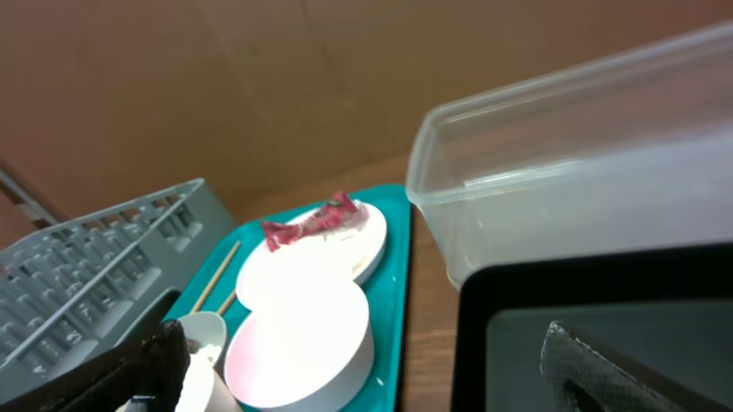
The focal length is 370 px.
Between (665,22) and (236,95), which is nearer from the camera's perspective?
(665,22)

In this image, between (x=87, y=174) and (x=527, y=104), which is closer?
(x=527, y=104)

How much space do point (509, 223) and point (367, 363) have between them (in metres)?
0.14

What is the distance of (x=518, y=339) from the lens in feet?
0.85

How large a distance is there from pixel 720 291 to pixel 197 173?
722 mm

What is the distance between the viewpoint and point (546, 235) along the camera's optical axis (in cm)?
26.3

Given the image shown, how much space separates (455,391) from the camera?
207mm

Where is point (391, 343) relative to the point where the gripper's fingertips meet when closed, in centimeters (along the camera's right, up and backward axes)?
(2.2, -7.6, -20.1)

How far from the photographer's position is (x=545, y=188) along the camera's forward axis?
0.784 ft

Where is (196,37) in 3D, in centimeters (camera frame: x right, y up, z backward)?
(-25.0, 25.1, -55.3)

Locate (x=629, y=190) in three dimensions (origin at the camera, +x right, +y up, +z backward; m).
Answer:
(0.164, 0.009, -0.228)

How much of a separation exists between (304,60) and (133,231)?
397 millimetres

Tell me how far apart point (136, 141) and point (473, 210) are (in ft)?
2.15

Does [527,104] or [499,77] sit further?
[499,77]

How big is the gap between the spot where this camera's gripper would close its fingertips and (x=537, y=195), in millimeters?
192

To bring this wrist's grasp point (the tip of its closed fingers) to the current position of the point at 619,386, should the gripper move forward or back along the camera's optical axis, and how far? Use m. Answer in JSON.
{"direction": "back", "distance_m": 0.028}

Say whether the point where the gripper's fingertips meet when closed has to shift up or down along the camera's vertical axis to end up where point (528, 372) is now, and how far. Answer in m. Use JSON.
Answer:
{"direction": "down", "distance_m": 0.074}

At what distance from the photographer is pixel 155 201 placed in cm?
62.3

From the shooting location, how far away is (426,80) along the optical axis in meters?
0.55

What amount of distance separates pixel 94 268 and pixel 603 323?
2.260 ft

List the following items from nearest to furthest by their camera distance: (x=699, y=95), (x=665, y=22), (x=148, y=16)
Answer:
1. (x=699, y=95)
2. (x=665, y=22)
3. (x=148, y=16)

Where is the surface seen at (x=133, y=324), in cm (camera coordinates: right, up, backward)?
(-25.6, -13.4, -41.0)

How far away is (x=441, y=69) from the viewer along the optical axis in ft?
1.76

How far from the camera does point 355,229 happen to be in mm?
448

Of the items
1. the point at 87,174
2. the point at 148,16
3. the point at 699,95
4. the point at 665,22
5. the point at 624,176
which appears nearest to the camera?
the point at 624,176

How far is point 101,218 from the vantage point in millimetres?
672

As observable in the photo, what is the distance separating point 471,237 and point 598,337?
0.337ft
